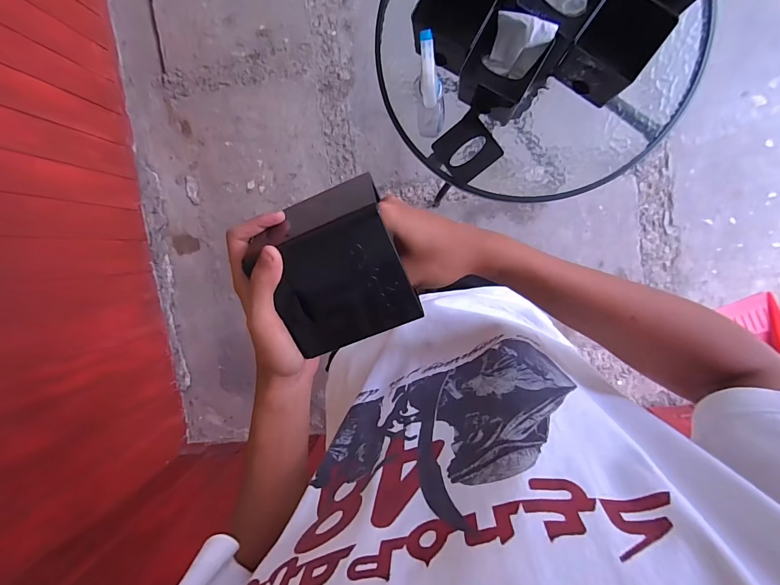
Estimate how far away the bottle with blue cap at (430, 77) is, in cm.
62.9
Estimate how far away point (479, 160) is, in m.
0.719
